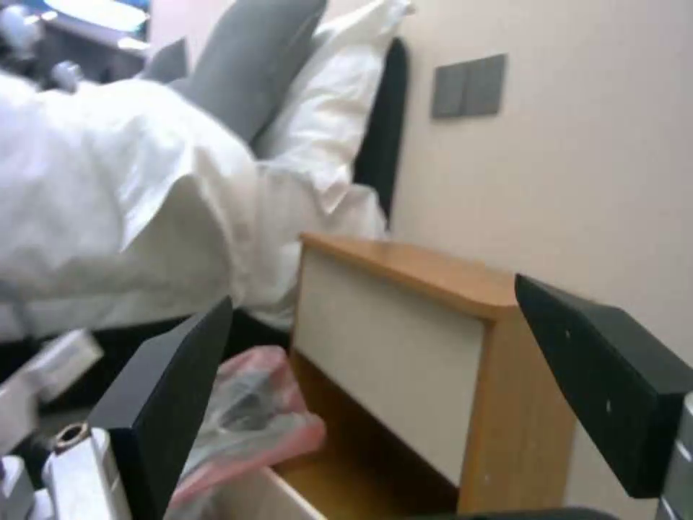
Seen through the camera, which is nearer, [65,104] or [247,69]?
[65,104]

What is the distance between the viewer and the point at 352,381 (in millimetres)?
551

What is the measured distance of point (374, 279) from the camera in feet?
1.662

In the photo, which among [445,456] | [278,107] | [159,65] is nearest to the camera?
[445,456]

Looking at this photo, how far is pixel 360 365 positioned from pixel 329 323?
0.088 meters

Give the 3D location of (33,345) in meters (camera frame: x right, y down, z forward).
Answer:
(-0.418, 0.084, 0.463)

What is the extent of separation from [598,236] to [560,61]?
0.822ft

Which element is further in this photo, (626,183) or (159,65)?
(159,65)

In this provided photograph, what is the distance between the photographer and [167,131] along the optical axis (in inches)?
17.79

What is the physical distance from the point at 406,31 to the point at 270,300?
0.639 metres

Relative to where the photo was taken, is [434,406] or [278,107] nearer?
[434,406]

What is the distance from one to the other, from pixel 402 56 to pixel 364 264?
57.2 cm

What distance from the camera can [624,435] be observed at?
3.13 inches

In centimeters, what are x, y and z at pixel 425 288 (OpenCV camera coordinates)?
(9.2, 2.3, 41.0)

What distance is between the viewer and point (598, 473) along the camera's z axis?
22.87 inches

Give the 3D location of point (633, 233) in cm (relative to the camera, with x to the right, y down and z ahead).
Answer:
(45.7, -3.4, 55.0)

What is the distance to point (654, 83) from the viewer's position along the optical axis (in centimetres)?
53.5

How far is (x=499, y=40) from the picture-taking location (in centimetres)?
72.5

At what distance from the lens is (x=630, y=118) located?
1.824 ft

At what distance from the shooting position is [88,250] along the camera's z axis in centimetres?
46.5

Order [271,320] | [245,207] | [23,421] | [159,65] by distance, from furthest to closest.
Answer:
[159,65]
[271,320]
[245,207]
[23,421]

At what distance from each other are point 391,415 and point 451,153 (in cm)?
50.9

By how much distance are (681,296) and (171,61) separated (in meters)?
1.604
